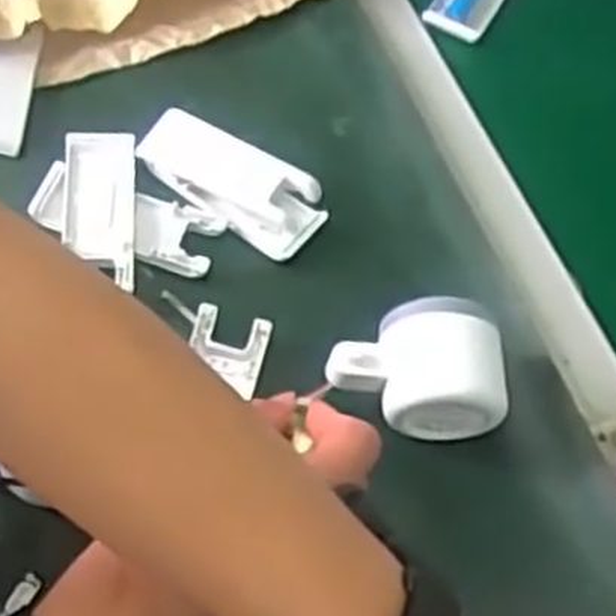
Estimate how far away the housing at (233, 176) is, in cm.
59.2
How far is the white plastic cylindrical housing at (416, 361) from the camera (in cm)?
50.2
